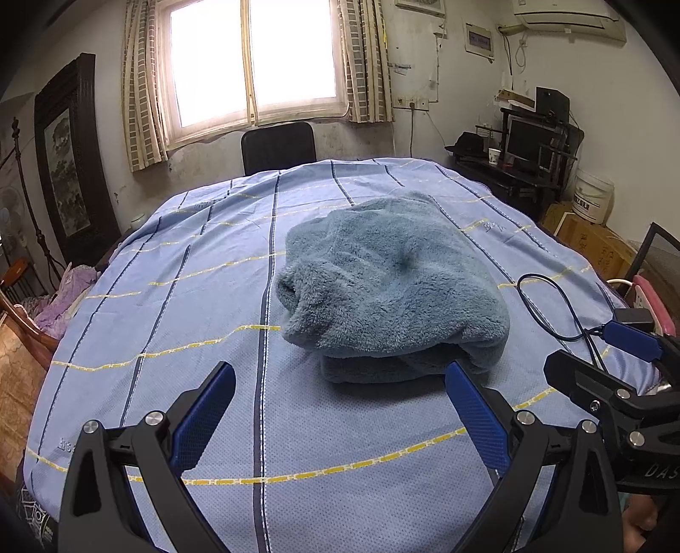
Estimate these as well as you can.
So is pixel (145, 209) further from the camera than 3 meters, would you say? Yes or no?
No
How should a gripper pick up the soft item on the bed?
Pinch a thick fold of the fabric firmly and lift it slowly, taking care not to grab the bed cover underneath.
Could you estimate how far the fleece garment at (391, 289) is from the camera?
0.192 meters
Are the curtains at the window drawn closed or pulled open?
The curtains are pulled open to the sides of the window.
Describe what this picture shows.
A fluffy grey-blue cloth item lies bundled on a bed with a blue striped cover, with gripper jaws in the foreground and a window and a dark desk in the background.
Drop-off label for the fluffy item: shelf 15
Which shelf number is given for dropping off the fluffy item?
The fluffy item should go to shelf 15.
